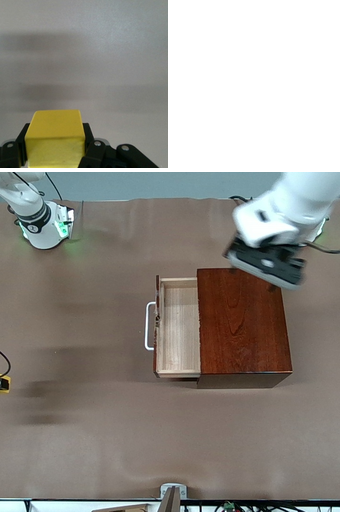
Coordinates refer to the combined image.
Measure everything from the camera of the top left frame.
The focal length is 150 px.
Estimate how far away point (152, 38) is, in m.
0.254
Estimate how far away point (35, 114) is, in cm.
15.4
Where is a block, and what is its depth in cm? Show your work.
Pixel: (54, 137)
Endpoints: (24, 138), (85, 138)
Apparent span = 85 − 24 = 61 px
Physical span ≈ 4.8 cm
Depth = focal length × physical span / apparent span = 150 × 4.8 / 61 = 11.8 cm
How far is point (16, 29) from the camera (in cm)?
26.1
